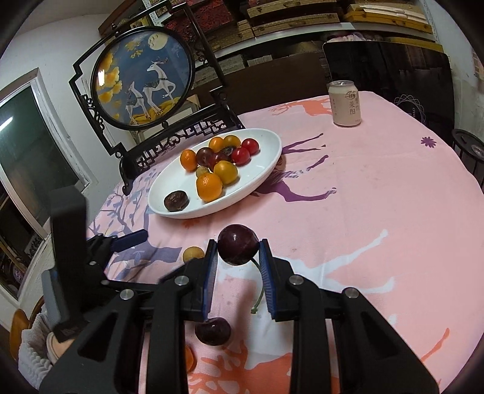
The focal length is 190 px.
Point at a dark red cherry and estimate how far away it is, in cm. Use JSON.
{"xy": [238, 245], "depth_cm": 11.6}
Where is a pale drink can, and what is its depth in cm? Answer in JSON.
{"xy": [345, 103], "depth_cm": 28.2}
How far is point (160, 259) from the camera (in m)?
0.234
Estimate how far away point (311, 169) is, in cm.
25.7
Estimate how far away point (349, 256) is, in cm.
14.6
